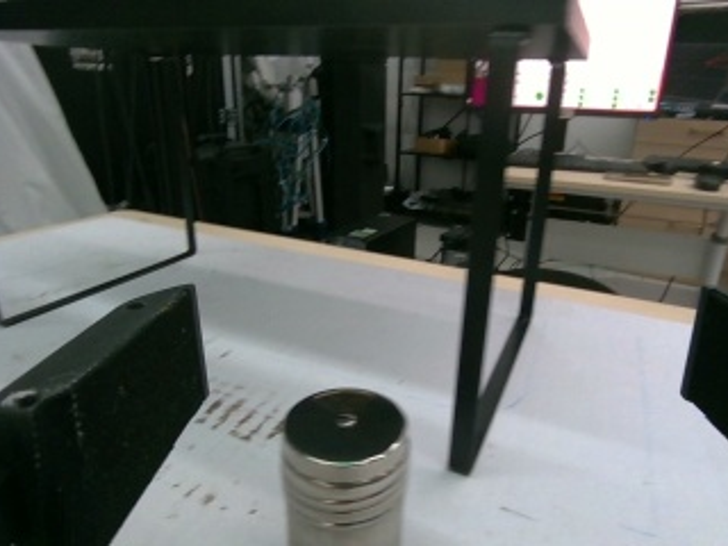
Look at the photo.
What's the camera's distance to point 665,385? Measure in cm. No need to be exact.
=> From where the picture was taken, point 665,385 is about 31cm away.
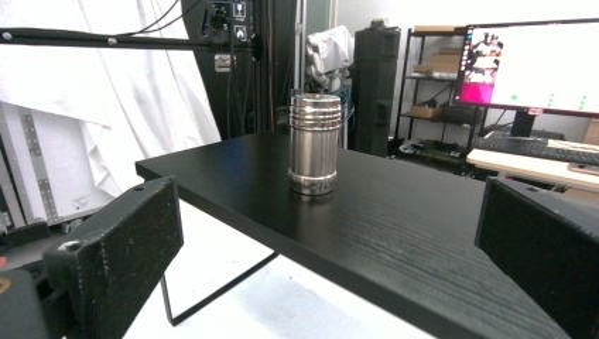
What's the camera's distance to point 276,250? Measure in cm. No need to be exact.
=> From where the picture was taken, point 276,250 is about 21cm away.
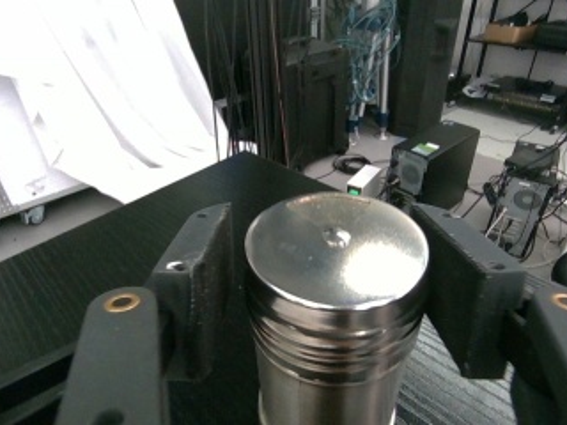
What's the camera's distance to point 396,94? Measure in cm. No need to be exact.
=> From where the picture was taken, point 396,94 is about 227cm away.
